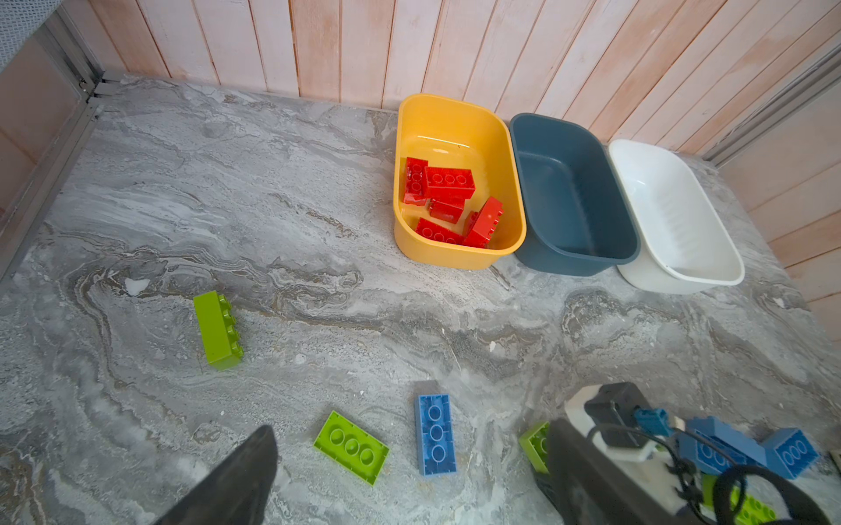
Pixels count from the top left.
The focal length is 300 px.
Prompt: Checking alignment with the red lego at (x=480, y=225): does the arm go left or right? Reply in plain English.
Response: With the gripper as reference, the red lego at (x=480, y=225) sits to the right.

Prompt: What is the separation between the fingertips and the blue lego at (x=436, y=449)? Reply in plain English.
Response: The gap between the jaw tips and the blue lego at (x=436, y=449) is about 21.2 cm.

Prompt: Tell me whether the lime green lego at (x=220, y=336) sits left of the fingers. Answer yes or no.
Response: yes

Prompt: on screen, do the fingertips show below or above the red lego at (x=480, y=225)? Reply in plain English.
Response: The fingertips appear below the red lego at (x=480, y=225) in the picture.

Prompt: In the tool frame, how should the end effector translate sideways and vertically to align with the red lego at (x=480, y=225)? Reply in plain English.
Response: To line the gripper up with the red lego at (x=480, y=225) in its own frame, it should move 8.0 cm right and 2.8 cm down.

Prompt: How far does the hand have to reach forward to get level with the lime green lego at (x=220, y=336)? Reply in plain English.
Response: Along the gripper's pointing direction, the lime green lego at (x=220, y=336) lies ahead of the fingertips by 14.9 cm.

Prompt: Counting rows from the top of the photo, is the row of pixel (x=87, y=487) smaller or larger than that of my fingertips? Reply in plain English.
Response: The row number is larger for pixel (x=87, y=487).

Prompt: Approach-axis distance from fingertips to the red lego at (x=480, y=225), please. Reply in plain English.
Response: The forward distance from the fingertips along the gripper's axis to the red lego at (x=480, y=225) is 27.2 cm.

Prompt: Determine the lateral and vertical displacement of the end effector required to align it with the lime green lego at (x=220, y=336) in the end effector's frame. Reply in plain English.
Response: To line the gripper up with the lime green lego at (x=220, y=336) in its own frame, it should move 17.3 cm left and 8.3 cm down.

